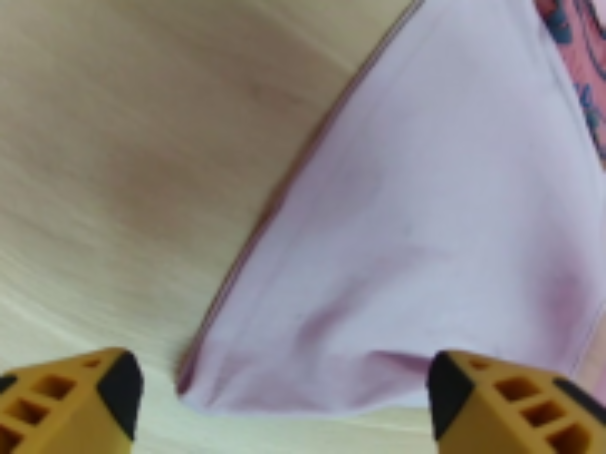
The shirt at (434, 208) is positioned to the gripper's right.
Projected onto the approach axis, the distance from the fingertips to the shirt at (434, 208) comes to 4.8 inches.
